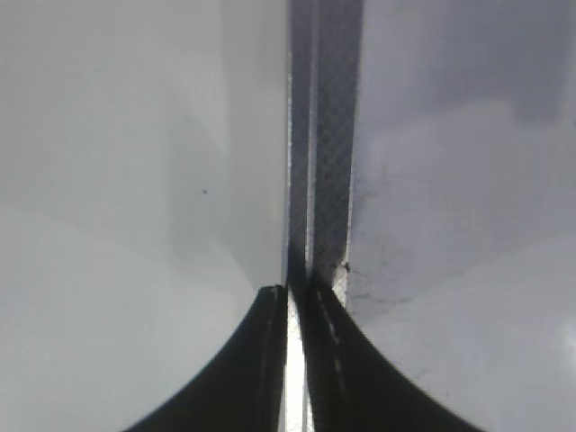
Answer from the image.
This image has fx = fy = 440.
Relative to the camera, the spot at pixel column 40, row 298 sits at a depth of 12.6 centimeters.
The distance separating the spot at pixel column 40, row 298 and the spot at pixel column 476, row 201 is roughly 12.1 centimeters.
Depth comparison of the spot at pixel column 72, row 27 and the spot at pixel column 538, row 382: the farther is the spot at pixel column 538, row 382.
The range from the camera to the spot at pixel column 17, row 103 is 10.8 centimeters.
Measured from the camera, the spot at pixel column 35, row 175 is 11.4 centimeters away.
The camera's distance to the spot at pixel column 221, row 110 comes out to 10.7 centimeters.
The spot at pixel column 476, row 201 sits 11.2 centimeters from the camera.
